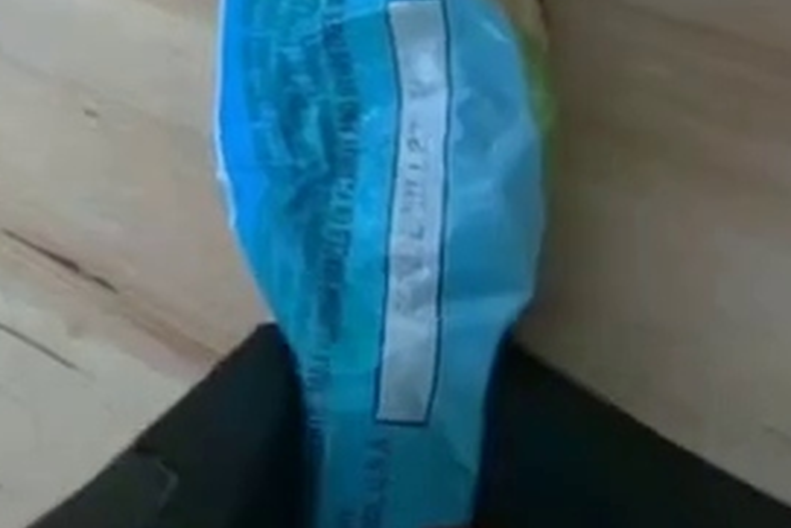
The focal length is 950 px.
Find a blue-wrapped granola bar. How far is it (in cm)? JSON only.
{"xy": [386, 106], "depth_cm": 8.6}
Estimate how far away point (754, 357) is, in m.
0.10
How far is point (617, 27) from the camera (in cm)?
10.1
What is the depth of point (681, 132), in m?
0.10
